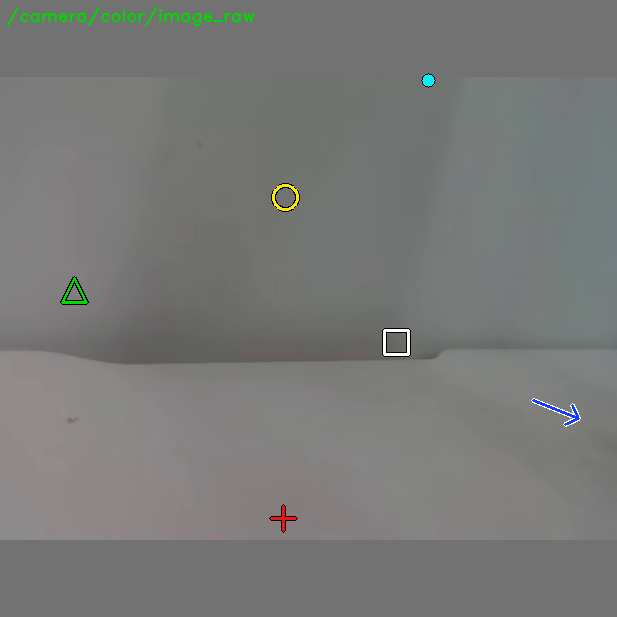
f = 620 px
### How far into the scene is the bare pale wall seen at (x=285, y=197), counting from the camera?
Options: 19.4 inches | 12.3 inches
19.4 inches

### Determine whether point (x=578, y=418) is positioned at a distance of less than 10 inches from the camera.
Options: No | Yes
No

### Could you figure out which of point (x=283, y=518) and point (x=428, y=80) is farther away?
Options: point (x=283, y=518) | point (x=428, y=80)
point (x=428, y=80)

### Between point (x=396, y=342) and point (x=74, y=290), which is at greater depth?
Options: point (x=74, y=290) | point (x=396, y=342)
point (x=396, y=342)

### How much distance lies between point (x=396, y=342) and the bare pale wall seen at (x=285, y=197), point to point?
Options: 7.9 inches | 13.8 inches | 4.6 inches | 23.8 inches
7.9 inches

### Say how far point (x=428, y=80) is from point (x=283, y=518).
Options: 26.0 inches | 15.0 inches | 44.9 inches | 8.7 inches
15.0 inches

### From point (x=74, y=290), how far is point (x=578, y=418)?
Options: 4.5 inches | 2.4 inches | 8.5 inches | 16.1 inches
16.1 inches

